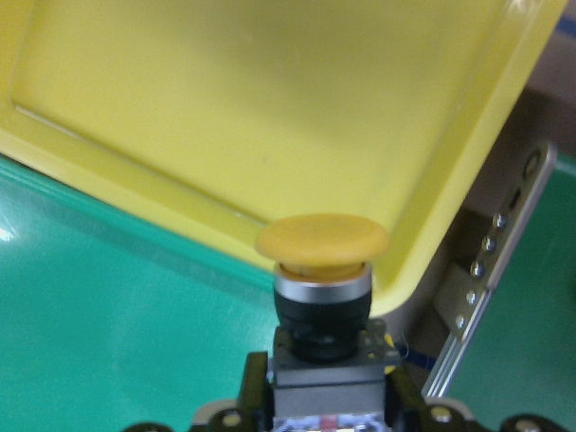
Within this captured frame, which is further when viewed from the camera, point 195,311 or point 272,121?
point 195,311

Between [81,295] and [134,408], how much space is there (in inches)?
3.81

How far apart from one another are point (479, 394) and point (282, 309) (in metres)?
0.170

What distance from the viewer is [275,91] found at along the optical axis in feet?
0.951

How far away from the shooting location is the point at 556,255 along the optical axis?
22.8cm

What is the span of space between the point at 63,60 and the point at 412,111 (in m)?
0.235

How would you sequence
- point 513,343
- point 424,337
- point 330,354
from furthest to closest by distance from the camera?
1. point 424,337
2. point 513,343
3. point 330,354

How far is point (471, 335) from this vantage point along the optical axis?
0.239 metres

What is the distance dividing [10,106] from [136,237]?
5.15 inches

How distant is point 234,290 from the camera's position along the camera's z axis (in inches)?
12.28

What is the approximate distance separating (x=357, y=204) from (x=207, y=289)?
12.2 centimetres

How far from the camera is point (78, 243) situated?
316 millimetres

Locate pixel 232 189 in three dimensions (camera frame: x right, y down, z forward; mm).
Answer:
(-38, -19, 303)

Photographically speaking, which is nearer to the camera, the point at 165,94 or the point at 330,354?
the point at 330,354

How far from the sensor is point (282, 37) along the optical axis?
284 mm

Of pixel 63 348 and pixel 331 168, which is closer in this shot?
pixel 331 168

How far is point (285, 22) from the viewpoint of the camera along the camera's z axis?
282 mm

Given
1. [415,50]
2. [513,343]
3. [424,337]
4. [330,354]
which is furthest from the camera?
[424,337]

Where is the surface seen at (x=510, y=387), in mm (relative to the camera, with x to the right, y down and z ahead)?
(123, 95, 242)

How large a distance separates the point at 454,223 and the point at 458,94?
3.31 inches

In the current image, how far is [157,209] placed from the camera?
28.2 cm

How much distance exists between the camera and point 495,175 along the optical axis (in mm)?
289

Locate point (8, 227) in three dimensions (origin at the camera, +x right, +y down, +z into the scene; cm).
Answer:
(-20.2, 0.9, 31.8)
